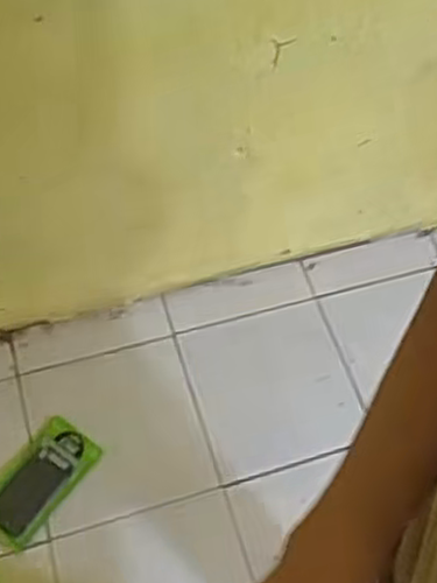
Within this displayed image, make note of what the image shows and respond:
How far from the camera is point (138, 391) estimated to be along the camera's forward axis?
148.8 centimetres

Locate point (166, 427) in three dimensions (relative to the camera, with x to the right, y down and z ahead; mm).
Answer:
(-92, 235, 1466)

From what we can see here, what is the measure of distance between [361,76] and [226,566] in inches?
31.35

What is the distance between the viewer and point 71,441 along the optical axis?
142.7cm

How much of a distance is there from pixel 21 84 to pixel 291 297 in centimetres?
75.9

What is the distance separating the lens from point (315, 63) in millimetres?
1145

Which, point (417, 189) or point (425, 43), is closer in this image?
point (425, 43)

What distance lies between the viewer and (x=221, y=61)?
108.3 centimetres

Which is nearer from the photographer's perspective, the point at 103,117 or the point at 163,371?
the point at 103,117

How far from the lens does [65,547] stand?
1334mm

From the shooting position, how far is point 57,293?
1.450m

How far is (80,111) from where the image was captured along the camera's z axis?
108.4cm

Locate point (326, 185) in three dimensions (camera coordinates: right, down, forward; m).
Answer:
(0.194, -0.190, 1.436)

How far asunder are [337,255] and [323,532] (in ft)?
4.027

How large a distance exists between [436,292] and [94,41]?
0.666 m

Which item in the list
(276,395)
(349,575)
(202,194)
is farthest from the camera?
(276,395)

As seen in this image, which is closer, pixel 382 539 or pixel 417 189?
pixel 382 539

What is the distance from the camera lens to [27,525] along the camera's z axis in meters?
1.344

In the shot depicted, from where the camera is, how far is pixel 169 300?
1.567 meters

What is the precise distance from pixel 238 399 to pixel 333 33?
0.693 m

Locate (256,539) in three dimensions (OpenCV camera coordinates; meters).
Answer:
(0.063, 0.396, 1.374)

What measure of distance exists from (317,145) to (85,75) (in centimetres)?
45.2

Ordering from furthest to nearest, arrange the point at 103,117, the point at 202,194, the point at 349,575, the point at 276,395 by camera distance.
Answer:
the point at 276,395 → the point at 202,194 → the point at 103,117 → the point at 349,575
